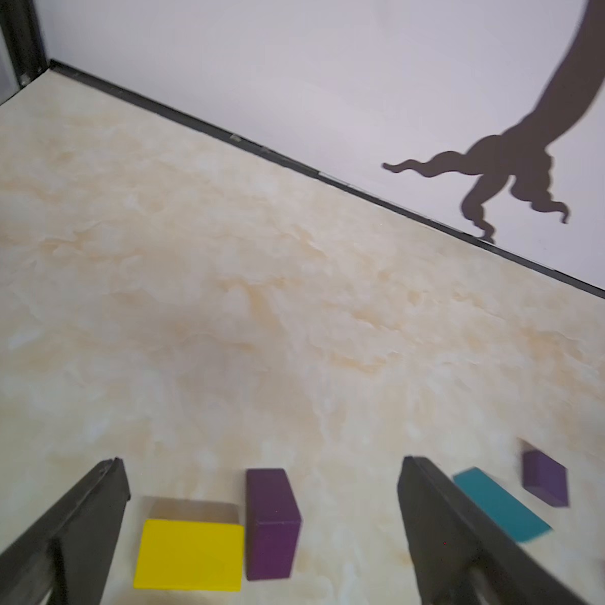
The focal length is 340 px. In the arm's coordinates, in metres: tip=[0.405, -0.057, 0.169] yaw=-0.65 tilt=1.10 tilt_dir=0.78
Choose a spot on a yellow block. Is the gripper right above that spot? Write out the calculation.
Yellow block: at (190, 554)
Going straight down, the gripper lands at: (197, 517)
Error right in the image ~ -0.003 m
Error up in the image ~ -0.017 m
Image right, in the arm's axes = (cos(yaw), sin(yaw)) = (cos(-0.65), sin(-0.65)) = (0.796, -0.605)
Image up, in the arm's axes = (-sin(yaw), cos(yaw)) = (0.605, 0.796)
Move = error right * image right + error up * image up = -0.003 * (0.796, -0.605) + (-0.017) * (0.605, 0.796) = (-0.013, -0.012) m
New position = tip + move = (0.405, -0.057) + (-0.013, -0.012) = (0.392, -0.069) m
Distance to move = sqrt((-0.013)**2 + (-0.012)**2) = 0.018 m
Lined up (within 0.02 m)? 0.018 < 0.02, so yes
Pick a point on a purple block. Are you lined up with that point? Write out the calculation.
Purple block: at (271, 523)
Going straight down, the gripper lands at: (197, 517)
Error right in the image ~ 0.041 m
Error up in the image ~ -0.004 m
Image right, in the arm's axes = (cos(yaw), sin(yaw)) = (cos(-0.65), sin(-0.65)) = (0.796, -0.605)
Image up, in the arm's axes = (-sin(yaw), cos(yaw)) = (0.605, 0.796)
Move = error right * image right + error up * image up = 0.041 * (0.796, -0.605) + (-0.004) * (0.605, 0.796) = (0.030, -0.028) m
New position = tip + move = (0.405, -0.057) + (0.030, -0.028) = (0.435, -0.085) m
Distance to move = sqrt(0.030**2 + (-0.028)**2) = 0.041 m
Lined up (within 0.02 m)? 0.041 >= 0.02, so no
